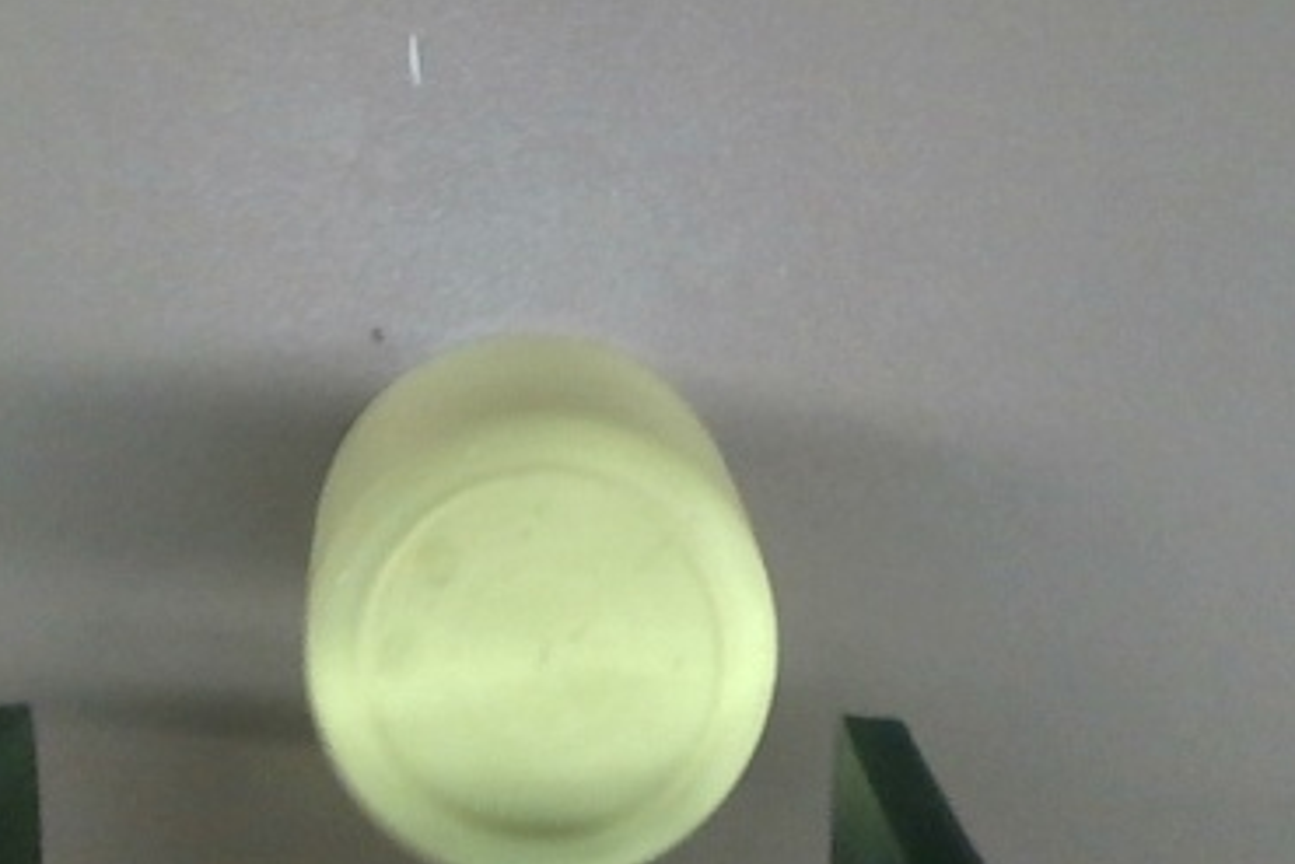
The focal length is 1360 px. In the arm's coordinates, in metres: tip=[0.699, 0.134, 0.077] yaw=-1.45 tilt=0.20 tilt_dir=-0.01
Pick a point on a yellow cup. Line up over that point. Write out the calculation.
Yellow cup: at (537, 613)
Going straight down, the gripper lands at: (448, 750)
Offset right in the image ≈ 0.011 m
Offset up in the image ≈ 0.018 m
Image right, in the arm's axes = (cos(yaw), sin(yaw)) = (cos(-1.45), sin(-1.45)) = (0.121, -0.993)
Image up, in the arm's axes = (-sin(yaw), cos(yaw)) = (0.993, 0.121)
Move = offset right × image right + offset up × image up = 0.011 × (0.121, -0.993) + 0.018 × (0.993, 0.121) = (0.019, -0.009) m
New position = tip + move = (0.699, 0.134) + (0.019, -0.009) = (0.718, 0.125) m
Length of the move = √(0.019² + (-0.009)²) = 0.021 m
Lined up before the move (within 0.02 m)? 0.021 ≥ 0.02, so no
